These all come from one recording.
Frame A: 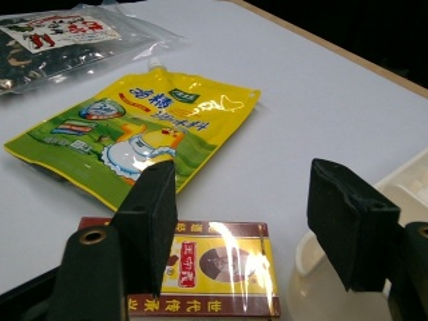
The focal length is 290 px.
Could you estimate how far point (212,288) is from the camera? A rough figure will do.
6 in
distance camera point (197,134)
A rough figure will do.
10 in
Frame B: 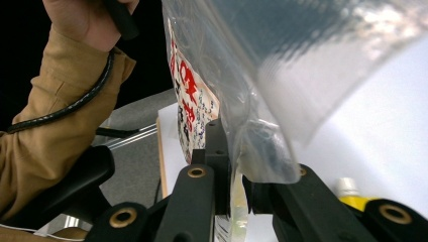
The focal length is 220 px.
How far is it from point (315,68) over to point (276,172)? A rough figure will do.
11 in
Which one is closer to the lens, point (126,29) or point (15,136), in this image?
Point (126,29)
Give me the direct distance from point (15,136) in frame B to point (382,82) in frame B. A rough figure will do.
22 in
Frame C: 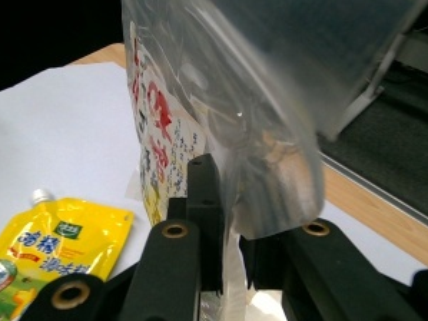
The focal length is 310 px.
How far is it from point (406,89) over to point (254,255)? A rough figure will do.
81 in
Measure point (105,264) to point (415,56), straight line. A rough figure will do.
64 in
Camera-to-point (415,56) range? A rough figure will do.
57 in
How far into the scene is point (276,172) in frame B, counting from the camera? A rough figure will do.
3 in
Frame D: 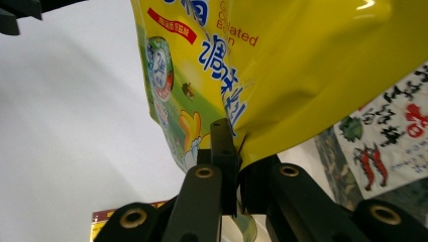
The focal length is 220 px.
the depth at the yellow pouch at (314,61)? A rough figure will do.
2 in
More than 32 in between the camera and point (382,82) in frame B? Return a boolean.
False
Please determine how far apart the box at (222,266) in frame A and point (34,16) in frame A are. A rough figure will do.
17 in
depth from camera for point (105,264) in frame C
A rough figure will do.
14 in
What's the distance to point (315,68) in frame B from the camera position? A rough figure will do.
12 in
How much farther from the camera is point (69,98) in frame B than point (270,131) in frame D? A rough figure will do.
9 in
